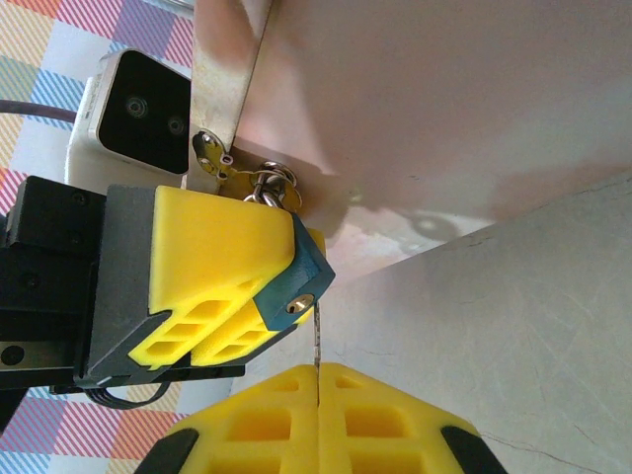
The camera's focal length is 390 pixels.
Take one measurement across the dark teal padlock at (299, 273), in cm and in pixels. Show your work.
Physical size ≈ 2.8 cm
Endpoints: (273, 331), (314, 242)
Size in pixels = √((314 − 273)² + (331 − 242)²) = 98 px
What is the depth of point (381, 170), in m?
0.100
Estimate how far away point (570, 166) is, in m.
0.078
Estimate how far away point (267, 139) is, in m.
0.103
